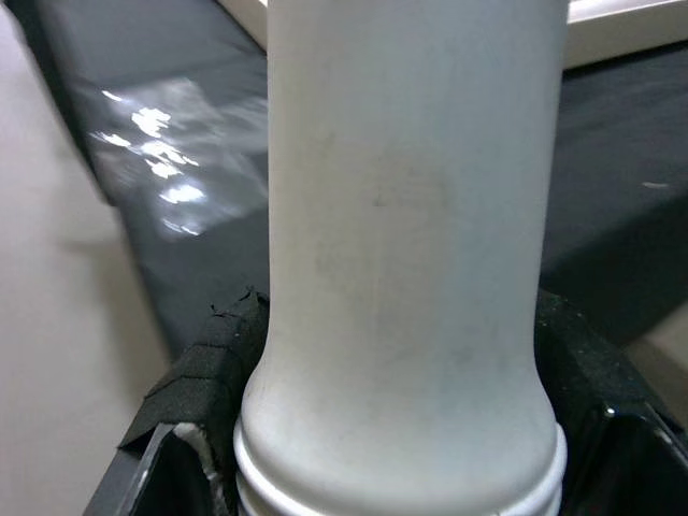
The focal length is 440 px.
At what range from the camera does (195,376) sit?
0.226 feet

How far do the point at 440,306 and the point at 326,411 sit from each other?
21 millimetres

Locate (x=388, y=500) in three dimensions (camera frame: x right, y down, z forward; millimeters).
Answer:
(5, 32, 57)

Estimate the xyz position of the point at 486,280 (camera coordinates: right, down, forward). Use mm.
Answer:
(18, 3, 56)

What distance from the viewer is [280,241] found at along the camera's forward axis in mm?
63

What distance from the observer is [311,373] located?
6.0 centimetres

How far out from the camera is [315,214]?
0.057 metres

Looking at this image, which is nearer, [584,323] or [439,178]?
[439,178]

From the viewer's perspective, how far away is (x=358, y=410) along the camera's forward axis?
58mm

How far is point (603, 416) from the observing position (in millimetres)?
62

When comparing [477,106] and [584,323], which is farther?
[584,323]

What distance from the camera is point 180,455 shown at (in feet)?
0.200

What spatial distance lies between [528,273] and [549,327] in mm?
20

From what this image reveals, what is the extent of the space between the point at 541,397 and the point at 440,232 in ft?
0.102

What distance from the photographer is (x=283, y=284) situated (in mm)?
63

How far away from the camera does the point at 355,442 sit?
0.058m

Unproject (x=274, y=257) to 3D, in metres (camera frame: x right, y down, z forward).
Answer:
(-0.011, 0.000, 0.065)

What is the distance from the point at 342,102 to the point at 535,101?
0.025 m

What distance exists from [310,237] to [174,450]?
35 millimetres
